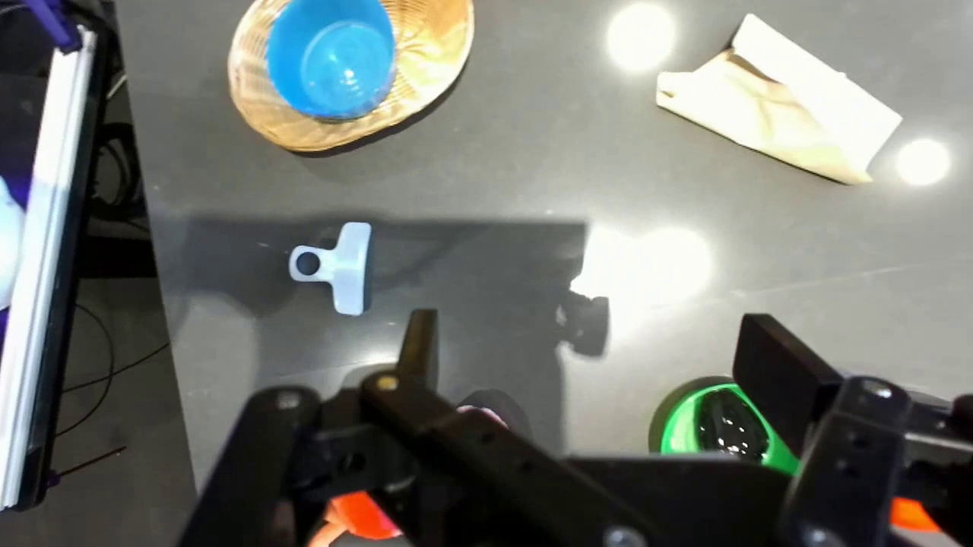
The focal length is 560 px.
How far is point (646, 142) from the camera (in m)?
0.52
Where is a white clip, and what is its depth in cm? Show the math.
Position in the image: (346, 267)
Edges: (289, 263), (367, 270)
Size in pixels = √((367 − 289)² + (270 − 263)²) = 78 px
Physical size ≈ 7.0 cm
Depth = focal length × physical size ÷ size in pixels = 560 × 7.0 ÷ 78 = 50.3 cm
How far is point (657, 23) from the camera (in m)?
0.51
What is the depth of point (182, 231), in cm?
56.9
